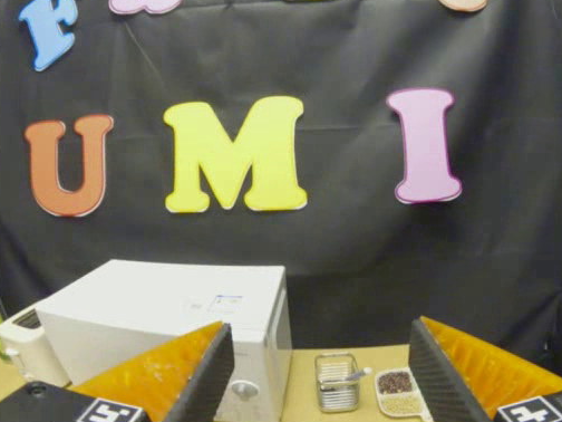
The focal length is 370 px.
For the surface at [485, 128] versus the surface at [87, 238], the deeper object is the surface at [87, 238].
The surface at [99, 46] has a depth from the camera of 0.83 m.
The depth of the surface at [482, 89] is 0.76 m.
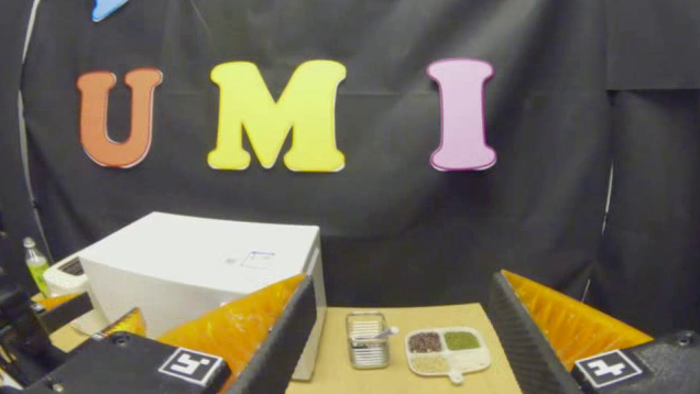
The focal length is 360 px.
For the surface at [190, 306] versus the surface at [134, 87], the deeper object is the surface at [134, 87].
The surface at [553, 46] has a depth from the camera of 0.77 m.
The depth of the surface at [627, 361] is 0.06 m.
